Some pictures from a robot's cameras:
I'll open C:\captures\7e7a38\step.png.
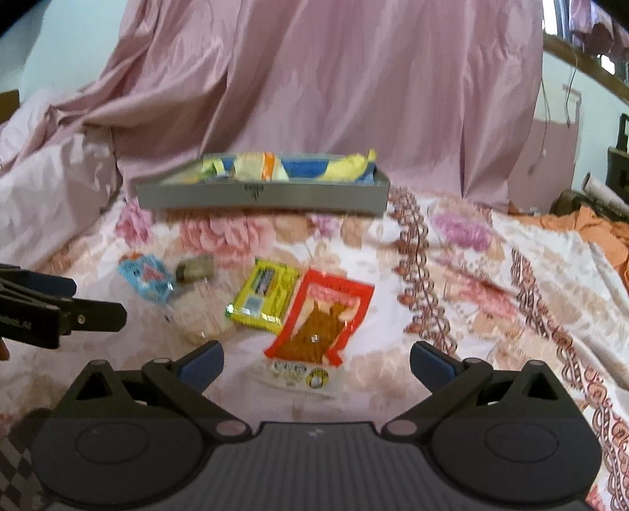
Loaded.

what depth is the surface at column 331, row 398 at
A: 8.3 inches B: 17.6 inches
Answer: A: 8.3 inches
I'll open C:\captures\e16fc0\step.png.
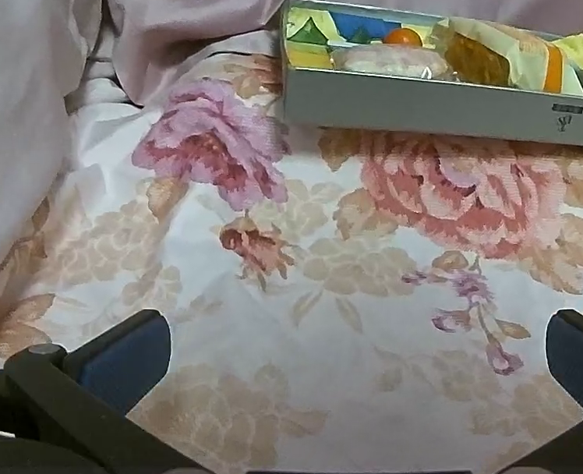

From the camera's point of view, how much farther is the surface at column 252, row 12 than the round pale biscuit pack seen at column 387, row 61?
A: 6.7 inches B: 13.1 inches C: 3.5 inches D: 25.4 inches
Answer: A: 6.7 inches
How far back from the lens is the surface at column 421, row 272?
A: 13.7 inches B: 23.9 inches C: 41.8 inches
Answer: A: 13.7 inches
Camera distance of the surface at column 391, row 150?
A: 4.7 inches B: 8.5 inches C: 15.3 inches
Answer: C: 15.3 inches
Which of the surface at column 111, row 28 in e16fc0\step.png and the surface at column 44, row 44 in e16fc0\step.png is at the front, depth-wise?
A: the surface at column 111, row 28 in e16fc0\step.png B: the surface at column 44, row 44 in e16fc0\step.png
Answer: B: the surface at column 44, row 44 in e16fc0\step.png
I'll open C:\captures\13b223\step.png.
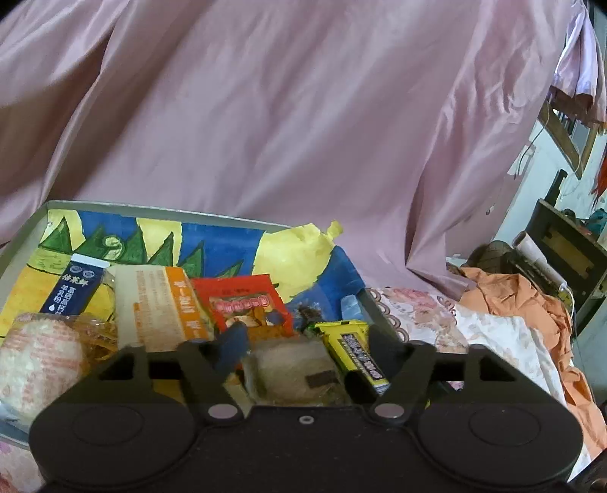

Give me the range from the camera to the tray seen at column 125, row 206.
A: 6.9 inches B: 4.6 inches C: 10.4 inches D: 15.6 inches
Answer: C: 10.4 inches
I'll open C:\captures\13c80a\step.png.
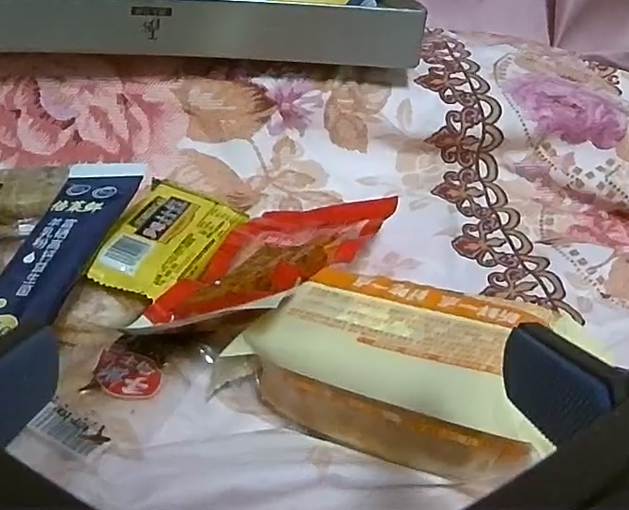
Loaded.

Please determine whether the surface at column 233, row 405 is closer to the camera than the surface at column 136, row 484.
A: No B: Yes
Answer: A: No
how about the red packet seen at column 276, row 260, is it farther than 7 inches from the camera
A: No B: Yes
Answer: B: Yes
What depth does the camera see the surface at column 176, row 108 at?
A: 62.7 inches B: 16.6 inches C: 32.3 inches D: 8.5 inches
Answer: B: 16.6 inches
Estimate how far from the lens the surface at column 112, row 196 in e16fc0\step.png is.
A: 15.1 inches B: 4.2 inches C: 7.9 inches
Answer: A: 15.1 inches
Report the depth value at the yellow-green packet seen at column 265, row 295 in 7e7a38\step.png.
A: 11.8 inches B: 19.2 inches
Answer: A: 11.8 inches
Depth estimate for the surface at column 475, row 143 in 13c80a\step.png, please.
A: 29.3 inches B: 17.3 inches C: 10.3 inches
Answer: B: 17.3 inches
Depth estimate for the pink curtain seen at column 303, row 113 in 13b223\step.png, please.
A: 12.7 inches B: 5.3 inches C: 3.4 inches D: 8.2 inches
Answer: A: 12.7 inches
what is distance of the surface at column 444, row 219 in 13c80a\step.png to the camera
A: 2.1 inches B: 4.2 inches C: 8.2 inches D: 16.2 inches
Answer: D: 16.2 inches
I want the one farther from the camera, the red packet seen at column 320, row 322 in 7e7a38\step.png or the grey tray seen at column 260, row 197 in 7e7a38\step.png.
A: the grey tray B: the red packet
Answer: A: the grey tray
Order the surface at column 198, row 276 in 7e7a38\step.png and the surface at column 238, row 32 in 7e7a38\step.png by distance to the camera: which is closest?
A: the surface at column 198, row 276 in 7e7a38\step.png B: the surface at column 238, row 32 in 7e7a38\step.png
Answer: A: the surface at column 198, row 276 in 7e7a38\step.png
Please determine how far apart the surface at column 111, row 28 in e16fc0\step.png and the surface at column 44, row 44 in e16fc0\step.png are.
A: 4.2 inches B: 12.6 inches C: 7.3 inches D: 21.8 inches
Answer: C: 7.3 inches
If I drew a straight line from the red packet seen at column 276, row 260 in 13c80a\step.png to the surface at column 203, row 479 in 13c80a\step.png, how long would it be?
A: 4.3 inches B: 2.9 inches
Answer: A: 4.3 inches
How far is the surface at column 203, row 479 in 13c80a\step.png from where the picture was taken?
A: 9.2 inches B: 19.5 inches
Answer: A: 9.2 inches
